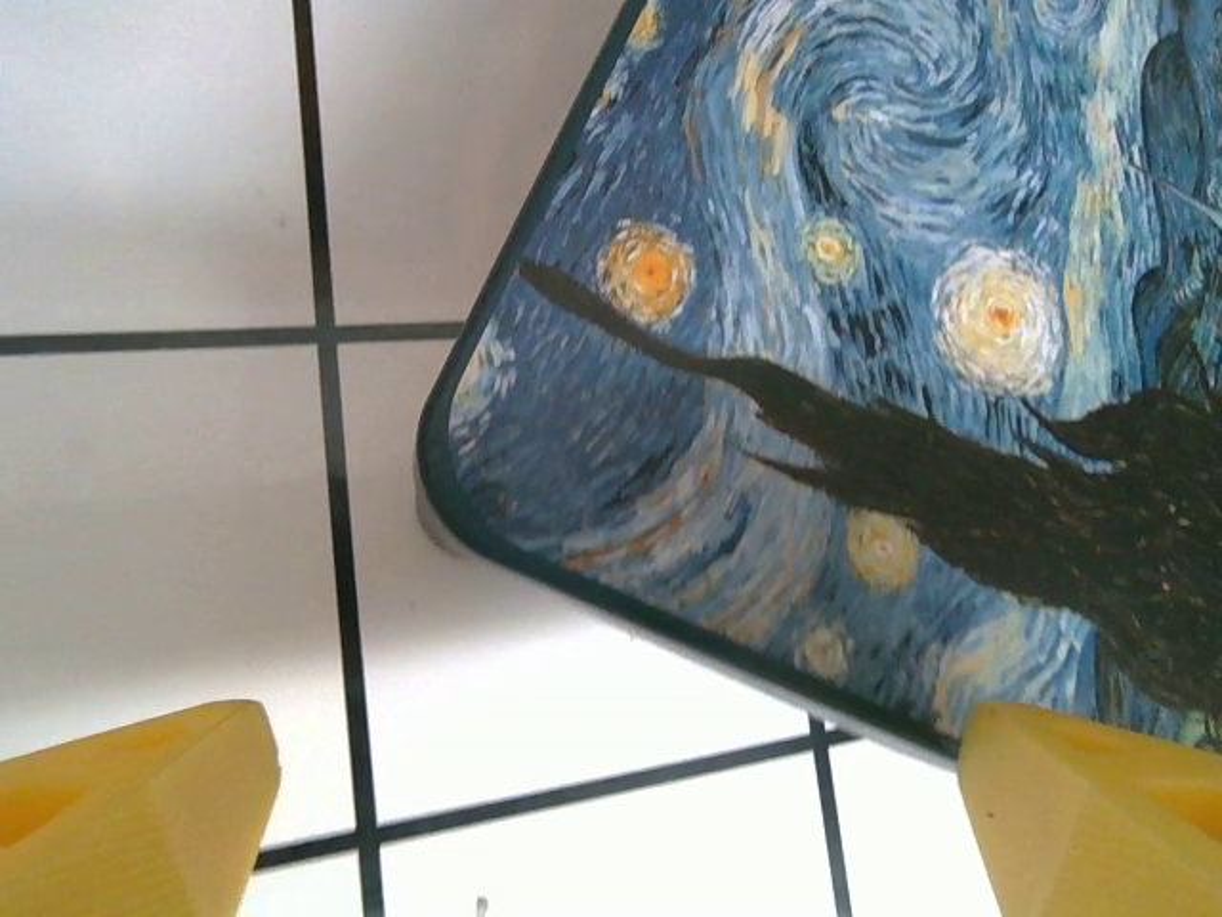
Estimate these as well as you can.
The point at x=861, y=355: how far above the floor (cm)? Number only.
7.5

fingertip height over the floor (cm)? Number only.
6.7

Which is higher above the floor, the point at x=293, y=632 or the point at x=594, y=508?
point at x=594, y=508

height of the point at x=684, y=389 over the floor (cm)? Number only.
7.5

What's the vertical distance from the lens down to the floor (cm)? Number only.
16.0

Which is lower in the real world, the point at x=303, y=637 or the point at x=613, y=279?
point at x=303, y=637

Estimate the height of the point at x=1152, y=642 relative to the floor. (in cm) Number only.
7.5

